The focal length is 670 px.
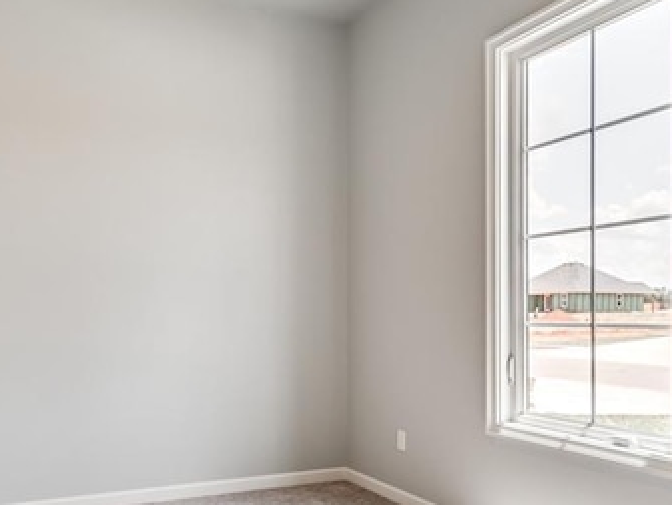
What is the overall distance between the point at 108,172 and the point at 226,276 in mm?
967

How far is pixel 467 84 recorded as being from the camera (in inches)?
147

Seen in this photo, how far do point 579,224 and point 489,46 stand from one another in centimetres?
102

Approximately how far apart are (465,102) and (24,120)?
7.93ft

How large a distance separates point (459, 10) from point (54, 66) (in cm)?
226

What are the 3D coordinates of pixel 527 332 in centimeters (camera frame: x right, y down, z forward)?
(92, 40, 341)

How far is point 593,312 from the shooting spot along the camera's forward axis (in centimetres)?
304

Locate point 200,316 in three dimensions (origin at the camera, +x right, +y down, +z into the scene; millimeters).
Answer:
(-859, 405, 4122)

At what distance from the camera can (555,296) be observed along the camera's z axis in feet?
10.7

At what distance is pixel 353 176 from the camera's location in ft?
15.4

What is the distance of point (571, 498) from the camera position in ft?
9.65

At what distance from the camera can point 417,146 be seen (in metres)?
4.08

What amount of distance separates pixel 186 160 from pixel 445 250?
5.48ft

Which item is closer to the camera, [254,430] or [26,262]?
[26,262]

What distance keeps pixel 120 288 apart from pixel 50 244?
1.55 feet

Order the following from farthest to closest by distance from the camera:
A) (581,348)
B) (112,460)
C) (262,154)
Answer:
1. (262,154)
2. (112,460)
3. (581,348)

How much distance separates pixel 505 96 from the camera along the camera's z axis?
3.55m

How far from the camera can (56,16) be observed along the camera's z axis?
381cm

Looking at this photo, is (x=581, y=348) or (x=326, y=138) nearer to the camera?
(x=581, y=348)

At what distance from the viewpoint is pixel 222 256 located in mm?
4233

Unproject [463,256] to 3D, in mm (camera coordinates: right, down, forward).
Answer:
(660, 33, 3676)

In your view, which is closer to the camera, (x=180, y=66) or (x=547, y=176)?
(x=547, y=176)

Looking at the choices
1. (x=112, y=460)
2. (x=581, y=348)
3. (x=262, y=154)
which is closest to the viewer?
(x=581, y=348)
